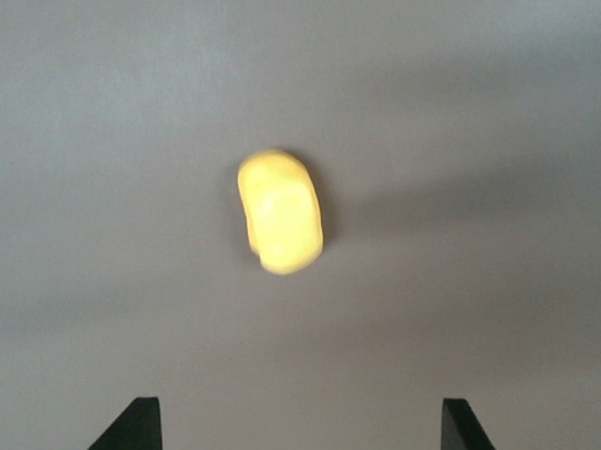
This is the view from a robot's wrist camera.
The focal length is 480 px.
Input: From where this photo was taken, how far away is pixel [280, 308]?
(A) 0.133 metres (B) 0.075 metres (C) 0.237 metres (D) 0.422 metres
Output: D
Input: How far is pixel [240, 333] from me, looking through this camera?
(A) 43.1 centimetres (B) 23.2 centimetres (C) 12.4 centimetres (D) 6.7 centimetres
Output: A
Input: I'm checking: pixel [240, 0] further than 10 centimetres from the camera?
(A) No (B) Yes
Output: B
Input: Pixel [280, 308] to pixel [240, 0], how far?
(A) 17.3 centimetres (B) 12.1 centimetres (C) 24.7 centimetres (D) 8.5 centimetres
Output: C
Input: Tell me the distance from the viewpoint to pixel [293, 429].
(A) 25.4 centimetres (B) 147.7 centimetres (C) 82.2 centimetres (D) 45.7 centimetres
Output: D
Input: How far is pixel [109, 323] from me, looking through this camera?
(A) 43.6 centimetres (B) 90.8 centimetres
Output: A
